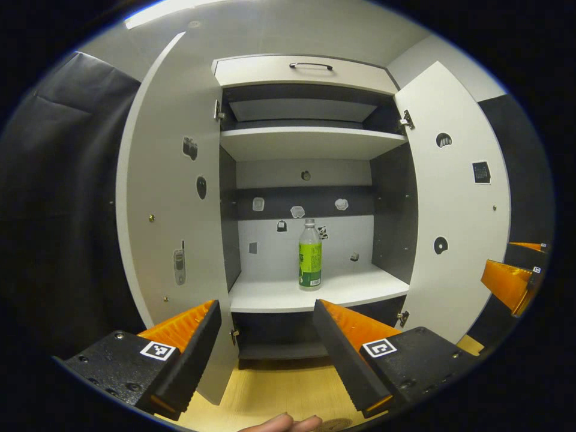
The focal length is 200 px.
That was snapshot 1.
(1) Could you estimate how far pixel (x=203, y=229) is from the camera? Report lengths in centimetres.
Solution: 27.3
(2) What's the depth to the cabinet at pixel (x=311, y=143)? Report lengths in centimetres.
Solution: 47.5
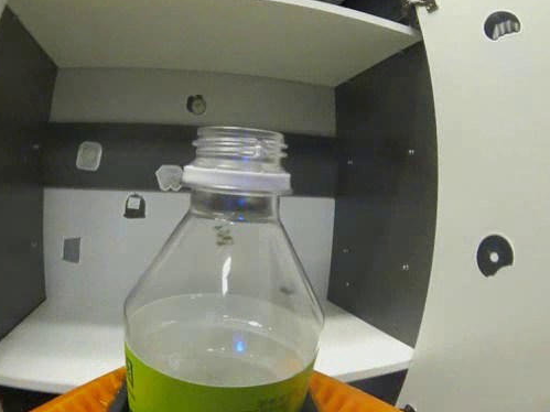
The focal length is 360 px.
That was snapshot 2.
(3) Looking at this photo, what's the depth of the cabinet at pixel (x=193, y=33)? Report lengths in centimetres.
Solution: 39.5
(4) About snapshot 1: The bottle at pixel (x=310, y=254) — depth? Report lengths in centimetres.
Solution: 46.4
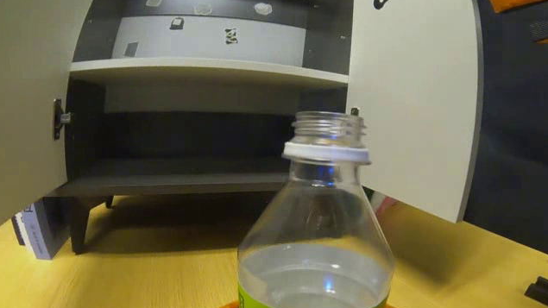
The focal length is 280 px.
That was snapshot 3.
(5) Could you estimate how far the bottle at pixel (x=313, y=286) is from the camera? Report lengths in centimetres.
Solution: 8.0
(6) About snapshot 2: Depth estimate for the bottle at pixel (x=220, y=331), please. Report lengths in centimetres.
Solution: 8.4
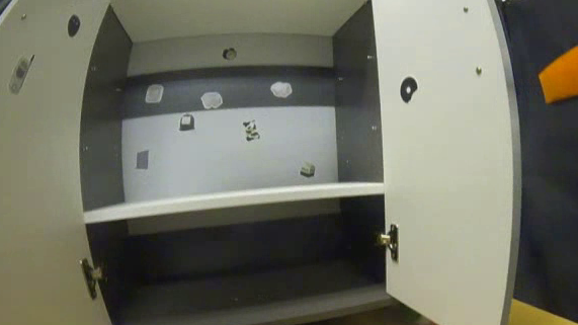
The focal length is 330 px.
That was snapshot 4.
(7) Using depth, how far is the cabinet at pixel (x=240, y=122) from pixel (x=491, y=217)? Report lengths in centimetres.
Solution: 57.8
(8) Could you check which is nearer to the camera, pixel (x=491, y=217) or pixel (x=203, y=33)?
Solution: pixel (x=491, y=217)
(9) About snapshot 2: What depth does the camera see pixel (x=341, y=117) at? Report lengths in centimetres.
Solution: 60.3
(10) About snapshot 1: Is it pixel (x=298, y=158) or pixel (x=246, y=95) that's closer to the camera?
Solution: pixel (x=246, y=95)
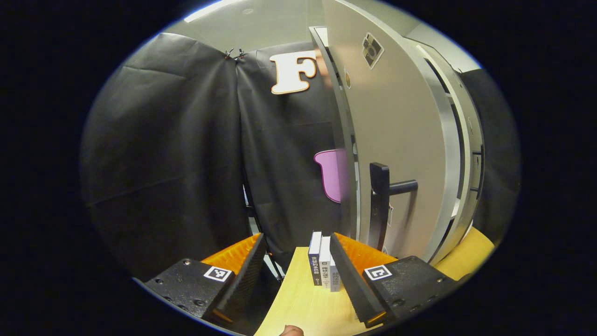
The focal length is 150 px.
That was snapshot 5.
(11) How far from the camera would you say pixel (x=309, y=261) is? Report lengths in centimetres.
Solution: 42.5
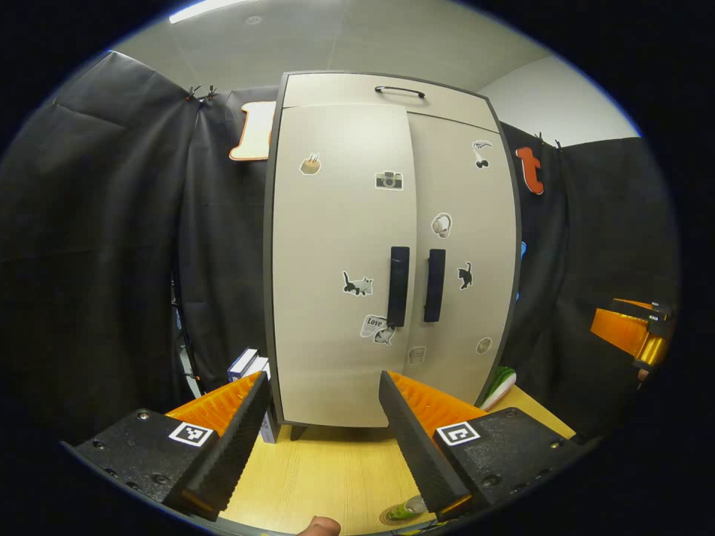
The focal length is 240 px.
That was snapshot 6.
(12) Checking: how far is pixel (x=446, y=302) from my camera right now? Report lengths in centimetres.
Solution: 40.3
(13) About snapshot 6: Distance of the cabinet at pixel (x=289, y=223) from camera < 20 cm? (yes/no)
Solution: no
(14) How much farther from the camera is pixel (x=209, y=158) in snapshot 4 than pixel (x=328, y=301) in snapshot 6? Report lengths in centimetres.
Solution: 31.4
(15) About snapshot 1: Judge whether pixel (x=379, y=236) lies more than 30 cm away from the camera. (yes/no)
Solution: yes
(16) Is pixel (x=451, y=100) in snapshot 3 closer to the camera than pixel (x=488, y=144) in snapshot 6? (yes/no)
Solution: yes
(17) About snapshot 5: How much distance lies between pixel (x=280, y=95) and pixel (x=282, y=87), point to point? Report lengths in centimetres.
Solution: 4.7
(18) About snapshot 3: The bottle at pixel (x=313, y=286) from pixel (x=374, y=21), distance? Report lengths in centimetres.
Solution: 44.2
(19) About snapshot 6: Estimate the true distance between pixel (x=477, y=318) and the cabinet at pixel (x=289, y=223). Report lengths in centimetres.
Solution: 40.2
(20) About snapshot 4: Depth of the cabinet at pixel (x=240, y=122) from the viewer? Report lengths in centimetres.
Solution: 72.6
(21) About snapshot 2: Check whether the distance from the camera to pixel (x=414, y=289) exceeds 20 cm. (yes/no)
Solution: yes
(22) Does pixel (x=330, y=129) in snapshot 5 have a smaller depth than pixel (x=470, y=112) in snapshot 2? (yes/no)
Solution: no
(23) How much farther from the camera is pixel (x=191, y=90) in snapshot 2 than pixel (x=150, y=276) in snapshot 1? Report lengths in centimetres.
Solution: 39.9
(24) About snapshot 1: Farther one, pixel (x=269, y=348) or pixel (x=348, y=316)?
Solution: pixel (x=269, y=348)
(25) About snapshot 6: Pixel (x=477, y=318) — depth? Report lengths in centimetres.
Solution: 41.5
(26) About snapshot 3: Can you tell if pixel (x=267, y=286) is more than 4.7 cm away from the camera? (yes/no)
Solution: yes
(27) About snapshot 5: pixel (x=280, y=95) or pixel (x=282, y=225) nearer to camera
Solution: pixel (x=280, y=95)
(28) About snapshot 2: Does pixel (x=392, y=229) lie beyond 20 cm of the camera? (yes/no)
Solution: yes
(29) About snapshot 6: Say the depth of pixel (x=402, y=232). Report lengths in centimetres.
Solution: 36.9
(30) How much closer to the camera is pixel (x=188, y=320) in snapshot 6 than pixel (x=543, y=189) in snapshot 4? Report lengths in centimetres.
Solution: 14.8
